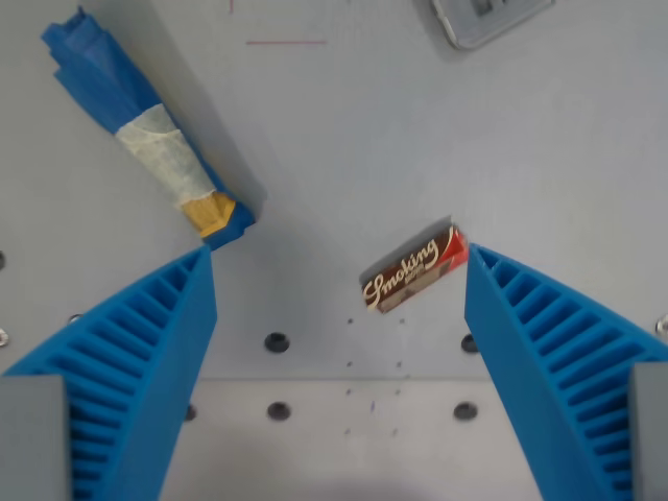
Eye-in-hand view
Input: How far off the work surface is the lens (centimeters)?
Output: 38.2 centimetres
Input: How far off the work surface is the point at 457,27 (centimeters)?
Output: 1.6 centimetres
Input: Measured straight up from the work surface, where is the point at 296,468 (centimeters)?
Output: 0.0 centimetres
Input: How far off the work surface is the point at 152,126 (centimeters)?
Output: 3.1 centimetres
